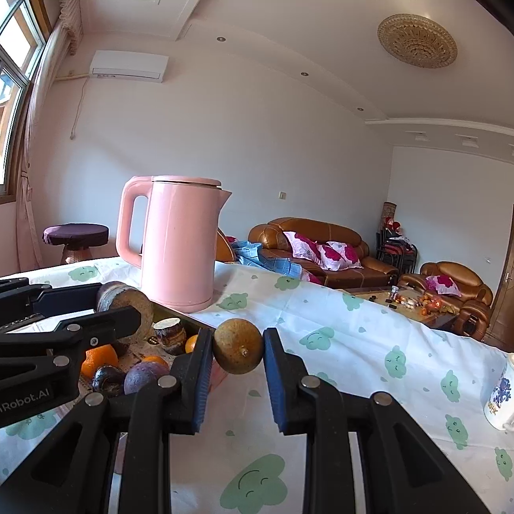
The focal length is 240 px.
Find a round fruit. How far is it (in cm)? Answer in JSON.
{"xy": [238, 343], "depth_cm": 10.8}
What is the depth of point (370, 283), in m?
2.64
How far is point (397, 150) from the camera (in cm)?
350.0
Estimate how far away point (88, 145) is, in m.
1.81
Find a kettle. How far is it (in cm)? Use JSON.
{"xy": [176, 265], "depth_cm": 39.3}
